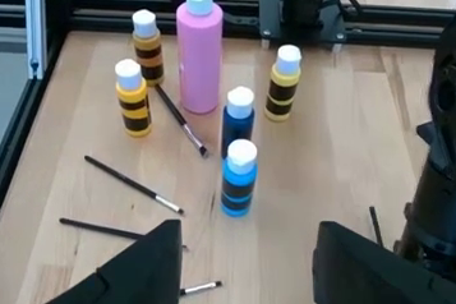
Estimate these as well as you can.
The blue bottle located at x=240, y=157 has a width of 3.0 cm.
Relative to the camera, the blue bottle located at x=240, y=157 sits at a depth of 38.1 cm.
